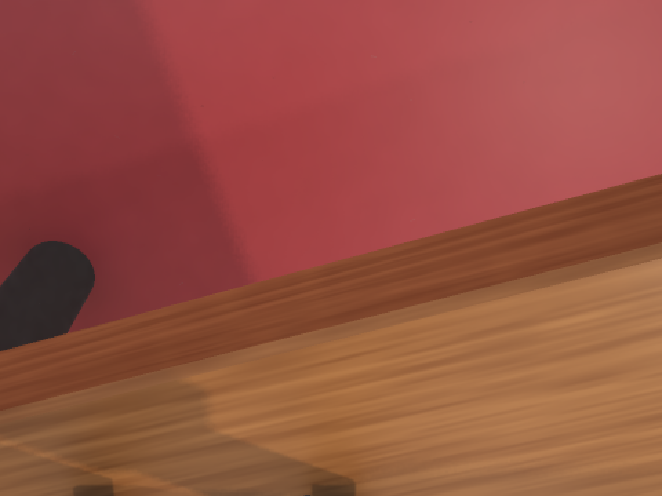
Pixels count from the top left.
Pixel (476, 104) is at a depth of 74.1 cm.
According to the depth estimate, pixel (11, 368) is 15.5 cm from the camera.
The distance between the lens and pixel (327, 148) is 75.9 cm.
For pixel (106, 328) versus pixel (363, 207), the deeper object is pixel (363, 207).
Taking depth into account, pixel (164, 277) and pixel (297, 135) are 25.0 cm apart.
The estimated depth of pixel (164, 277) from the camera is 83.2 cm.
